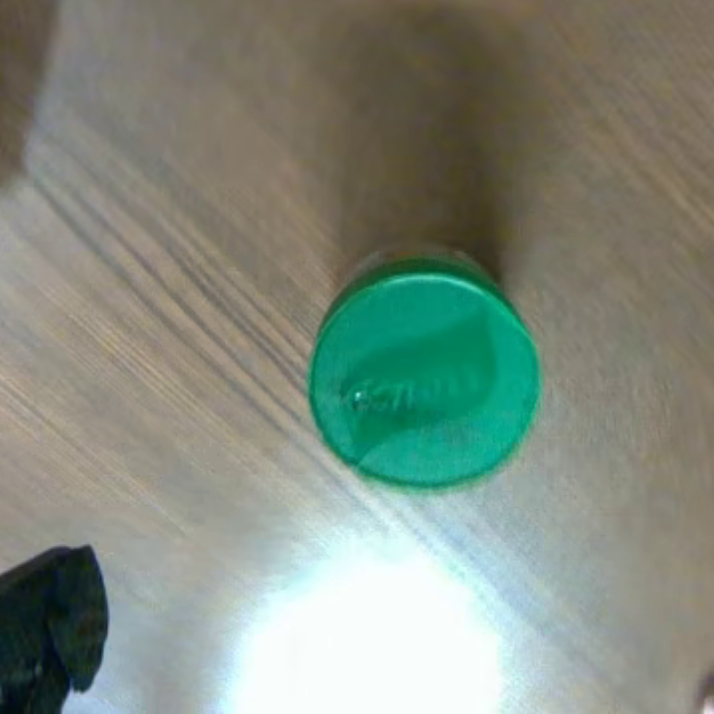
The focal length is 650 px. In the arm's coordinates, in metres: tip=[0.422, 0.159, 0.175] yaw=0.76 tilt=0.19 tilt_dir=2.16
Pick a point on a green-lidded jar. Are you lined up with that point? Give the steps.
Green-lidded jar: pixel (423, 361)
Going straight down, the gripper lands at: (401, 399)
Offset right in the image ≈ 0.007 m
Offset up in the image ≈ 0.011 m
Image right, in the arm's axes = (cos(yaw), sin(yaw)) = (cos(0.76), sin(0.76)) = (0.725, 0.689)
Image up, in the arm's axes = (-sin(yaw), cos(yaw)) = (-0.689, 0.725)
Move = offset right × image right + offset up × image up = 0.007 × (0.725, 0.689) + 0.011 × (-0.689, 0.725) = (-0.003, 0.013) m
New position = tip + move = (0.422, 0.159) + (-0.003, 0.013) = (0.419, 0.172) m
Length of the move = √((-0.003)² + 0.013²) = 0.013 m
Lined up (within 0.02 m)? 0.013 < 0.02, so yes
